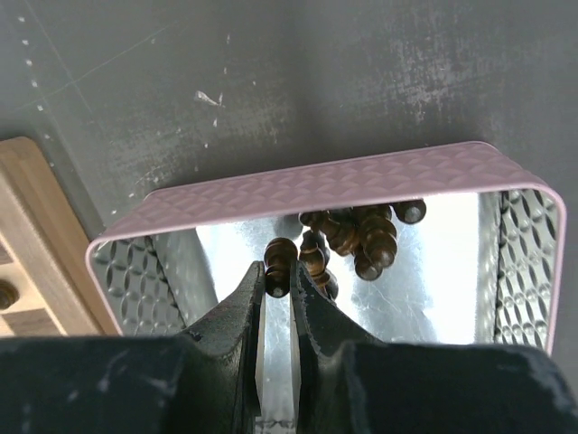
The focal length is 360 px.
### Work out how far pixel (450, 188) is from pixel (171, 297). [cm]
around 15.7 centimetres

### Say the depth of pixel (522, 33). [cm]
around 13.0 centimetres

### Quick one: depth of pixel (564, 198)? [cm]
around 15.4 centimetres

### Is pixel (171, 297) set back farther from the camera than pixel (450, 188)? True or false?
true

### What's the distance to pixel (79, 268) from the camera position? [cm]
around 18.5 centimetres

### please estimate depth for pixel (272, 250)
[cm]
around 14.7 centimetres

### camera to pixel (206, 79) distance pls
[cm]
around 15.2 centimetres

